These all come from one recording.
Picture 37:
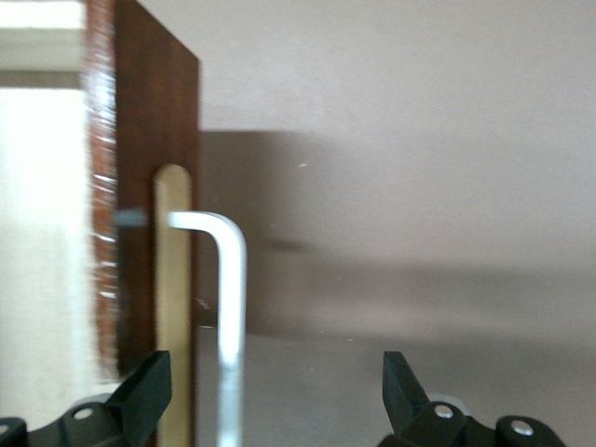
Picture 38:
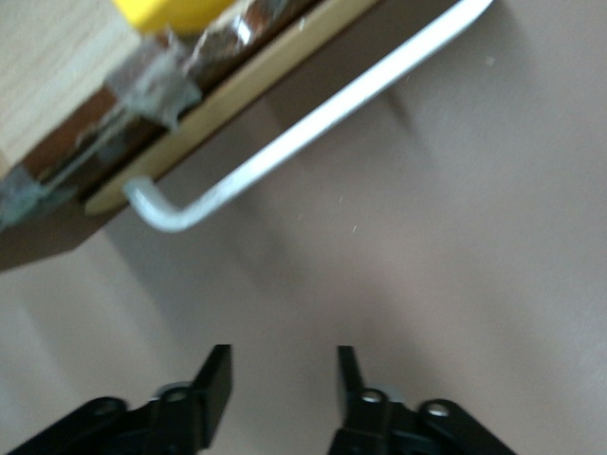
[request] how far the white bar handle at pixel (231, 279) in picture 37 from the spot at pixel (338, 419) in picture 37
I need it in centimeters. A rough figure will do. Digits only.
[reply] 22
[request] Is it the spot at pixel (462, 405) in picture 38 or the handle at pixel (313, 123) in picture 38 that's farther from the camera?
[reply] spot at pixel (462, 405) in picture 38
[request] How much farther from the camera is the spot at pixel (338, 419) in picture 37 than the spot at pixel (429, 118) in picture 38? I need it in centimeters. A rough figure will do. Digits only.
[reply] 5
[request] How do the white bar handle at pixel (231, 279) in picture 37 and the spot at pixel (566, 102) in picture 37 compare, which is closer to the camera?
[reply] white bar handle at pixel (231, 279) in picture 37
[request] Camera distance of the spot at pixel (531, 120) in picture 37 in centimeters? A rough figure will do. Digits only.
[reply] 27
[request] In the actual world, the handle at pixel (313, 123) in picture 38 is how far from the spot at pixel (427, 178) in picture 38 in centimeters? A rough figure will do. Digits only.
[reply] 16
